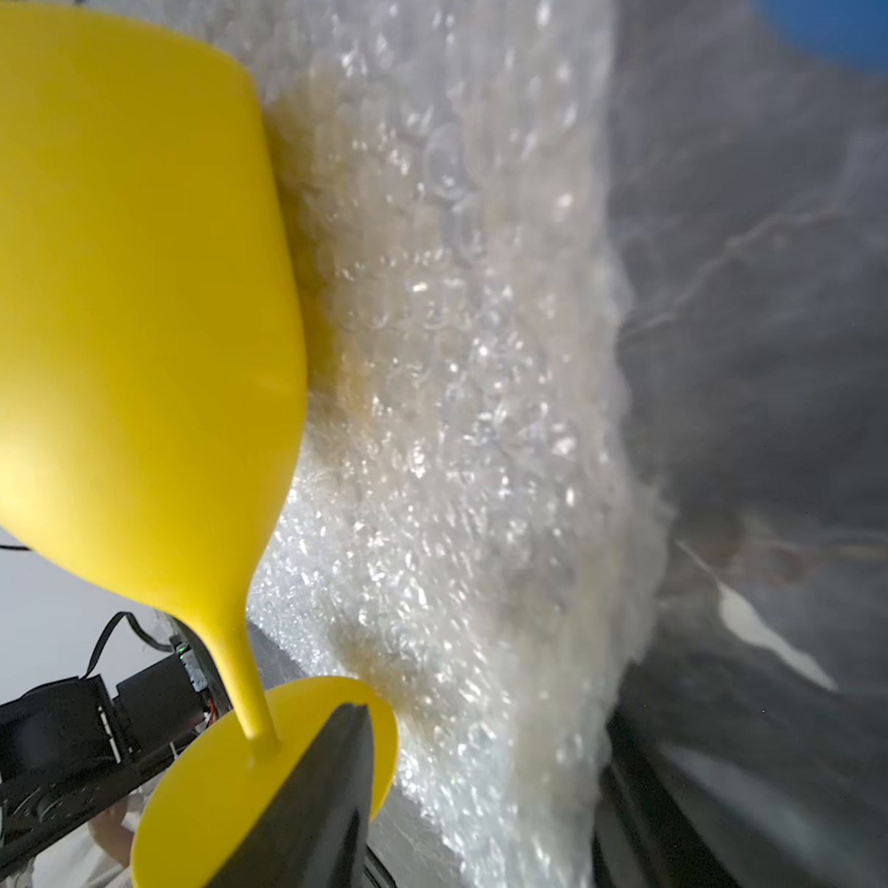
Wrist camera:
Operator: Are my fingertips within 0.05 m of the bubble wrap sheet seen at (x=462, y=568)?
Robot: Yes.
